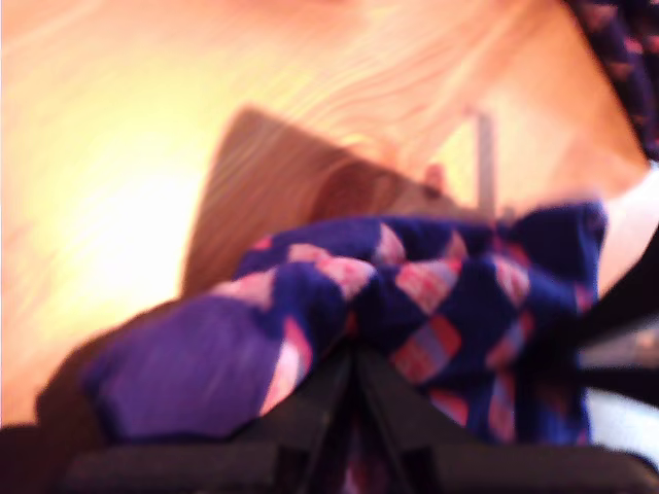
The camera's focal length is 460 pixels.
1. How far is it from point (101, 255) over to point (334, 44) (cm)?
9.0 cm
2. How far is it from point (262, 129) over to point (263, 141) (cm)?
0.3 cm
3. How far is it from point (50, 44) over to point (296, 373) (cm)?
9.0 cm
